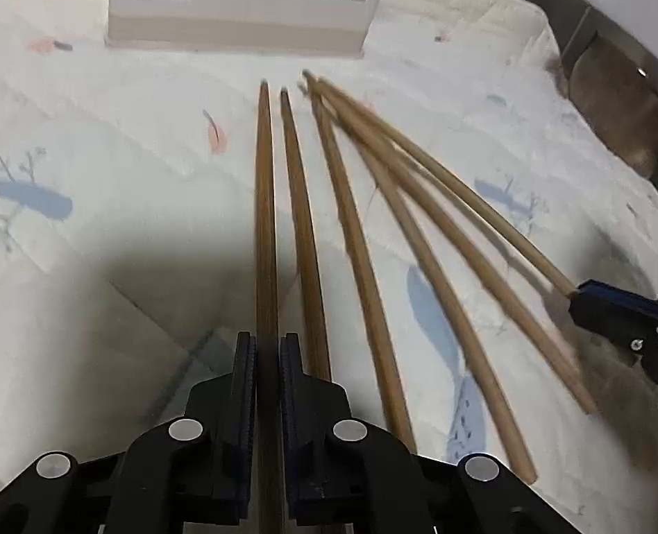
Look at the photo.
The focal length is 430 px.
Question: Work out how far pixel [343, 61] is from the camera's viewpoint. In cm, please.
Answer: 27.1 cm.

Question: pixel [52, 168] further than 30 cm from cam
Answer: No.

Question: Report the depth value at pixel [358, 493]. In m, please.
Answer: 0.067 m.

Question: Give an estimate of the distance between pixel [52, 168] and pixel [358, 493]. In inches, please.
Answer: 6.5 in.

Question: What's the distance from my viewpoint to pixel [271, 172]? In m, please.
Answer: 0.182 m.

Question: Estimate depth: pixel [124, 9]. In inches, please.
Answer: 7.7 in.

